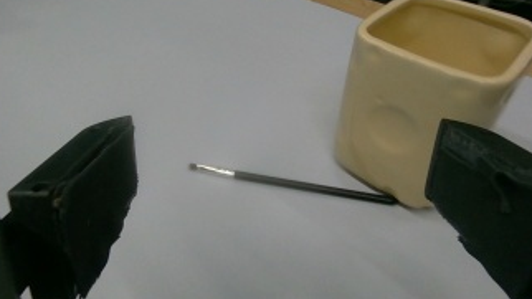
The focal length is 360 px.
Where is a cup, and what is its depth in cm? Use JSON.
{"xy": [443, 52], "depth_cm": 24.7}
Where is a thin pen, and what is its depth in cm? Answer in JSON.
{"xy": [375, 199], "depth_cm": 24.9}
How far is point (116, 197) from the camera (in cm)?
8.1
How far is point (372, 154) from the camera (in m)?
0.233
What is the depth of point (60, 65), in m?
0.388
